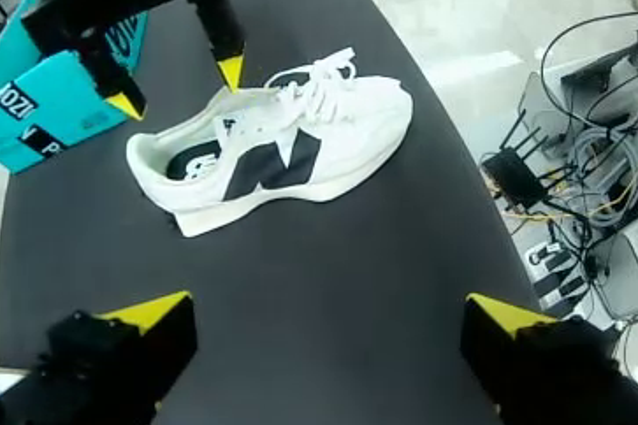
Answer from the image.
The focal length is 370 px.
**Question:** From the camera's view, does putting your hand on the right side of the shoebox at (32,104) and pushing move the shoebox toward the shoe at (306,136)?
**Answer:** no

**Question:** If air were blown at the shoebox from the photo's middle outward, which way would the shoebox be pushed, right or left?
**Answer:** left

